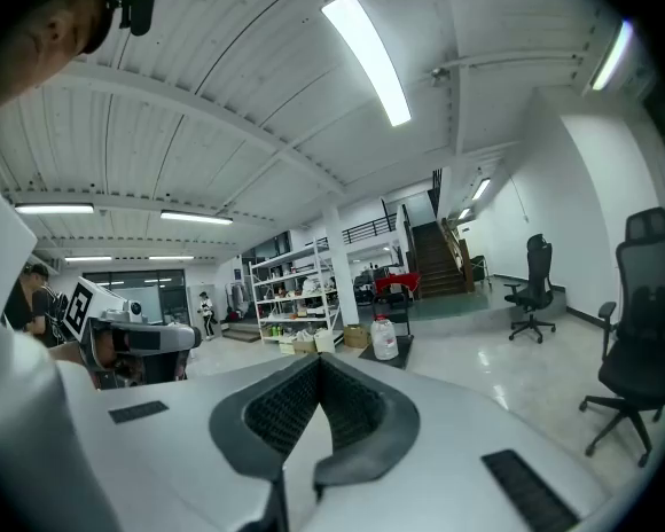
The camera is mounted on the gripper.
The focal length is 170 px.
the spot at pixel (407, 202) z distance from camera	8.51 m
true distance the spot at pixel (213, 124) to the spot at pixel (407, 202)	9.18 m
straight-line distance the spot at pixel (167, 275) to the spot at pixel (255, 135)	5.99 m
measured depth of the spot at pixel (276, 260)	3.41 m
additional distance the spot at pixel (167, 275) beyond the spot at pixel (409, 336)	2.22 m
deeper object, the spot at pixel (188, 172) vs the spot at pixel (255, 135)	The spot at pixel (188, 172)
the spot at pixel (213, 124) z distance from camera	1.09 m
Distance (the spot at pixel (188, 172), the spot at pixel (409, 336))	3.76 m
